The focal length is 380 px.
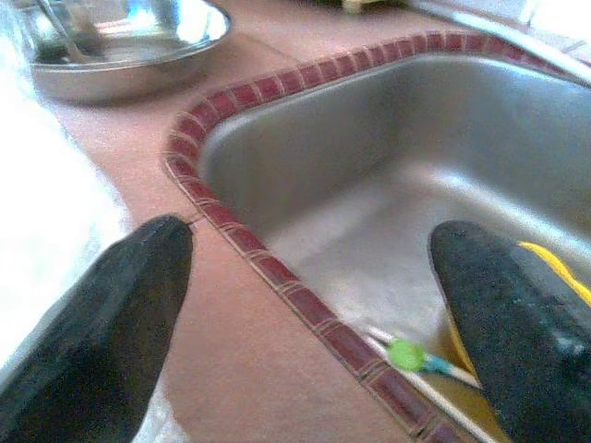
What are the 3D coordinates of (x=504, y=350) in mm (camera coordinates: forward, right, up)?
(68, 40, -25)

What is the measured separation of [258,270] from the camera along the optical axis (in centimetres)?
14.1

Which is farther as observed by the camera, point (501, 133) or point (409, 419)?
point (501, 133)

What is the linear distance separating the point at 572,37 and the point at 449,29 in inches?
4.60

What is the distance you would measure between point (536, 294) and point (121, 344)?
7.1 centimetres

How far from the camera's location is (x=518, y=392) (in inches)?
2.57

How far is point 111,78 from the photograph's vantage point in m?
0.20

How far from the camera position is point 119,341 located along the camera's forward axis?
6.0 cm

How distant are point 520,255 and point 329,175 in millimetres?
273

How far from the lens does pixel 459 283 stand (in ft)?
0.28

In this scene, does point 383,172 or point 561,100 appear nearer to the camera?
point 561,100

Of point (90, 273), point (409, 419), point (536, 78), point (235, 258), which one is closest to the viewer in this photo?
point (90, 273)

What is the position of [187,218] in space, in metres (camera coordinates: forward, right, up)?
(0.157, -0.045, -0.001)

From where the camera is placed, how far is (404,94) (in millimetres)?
348

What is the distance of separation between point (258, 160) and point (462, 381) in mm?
226

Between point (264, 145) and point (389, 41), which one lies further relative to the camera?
point (389, 41)

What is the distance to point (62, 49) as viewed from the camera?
0.26 m

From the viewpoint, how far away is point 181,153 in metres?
0.20

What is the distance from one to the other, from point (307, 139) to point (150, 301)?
24.1cm

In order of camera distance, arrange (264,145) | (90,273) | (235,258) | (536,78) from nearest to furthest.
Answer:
1. (90,273)
2. (235,258)
3. (264,145)
4. (536,78)

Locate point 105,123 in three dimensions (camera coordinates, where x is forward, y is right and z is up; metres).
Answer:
(0.211, -0.108, 0.053)

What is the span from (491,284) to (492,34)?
1.160ft

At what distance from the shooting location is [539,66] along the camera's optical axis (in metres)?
0.31
